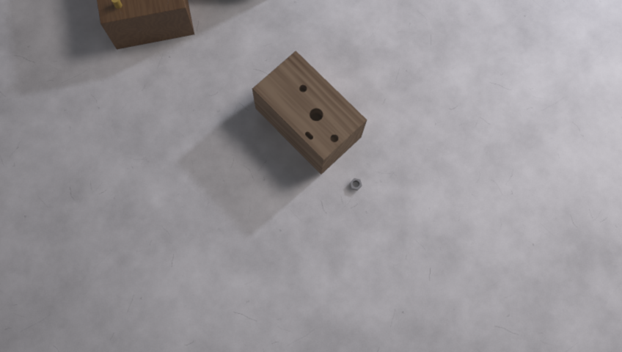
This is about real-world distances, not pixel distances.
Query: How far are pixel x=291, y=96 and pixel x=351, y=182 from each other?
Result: approximately 127 millimeters
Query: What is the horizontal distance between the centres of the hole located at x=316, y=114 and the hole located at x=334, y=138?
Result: approximately 34 millimeters
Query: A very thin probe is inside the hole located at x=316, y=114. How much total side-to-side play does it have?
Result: approximately 16 millimeters
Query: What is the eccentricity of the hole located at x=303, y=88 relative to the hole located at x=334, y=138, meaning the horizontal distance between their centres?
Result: approximately 69 millimeters
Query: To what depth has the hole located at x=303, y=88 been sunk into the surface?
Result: approximately 9 millimeters
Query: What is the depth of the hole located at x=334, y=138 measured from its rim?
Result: approximately 7 millimeters
